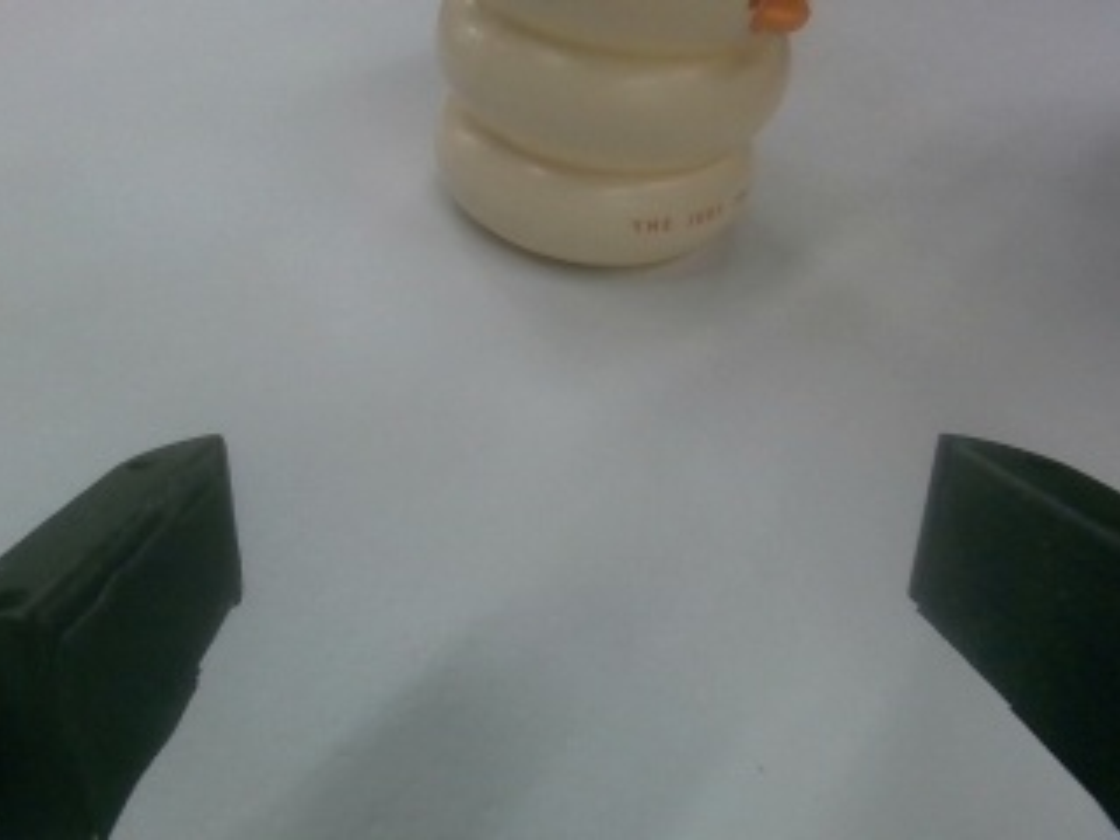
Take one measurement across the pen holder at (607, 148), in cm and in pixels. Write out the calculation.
Real size ≈ 9.4 cm
Edges: (439, 132), (761, 132)
Size in pixels = 761 - 439 = 322 px
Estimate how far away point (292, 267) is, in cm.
22.3
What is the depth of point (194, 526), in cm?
8.0
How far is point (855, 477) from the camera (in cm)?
18.8
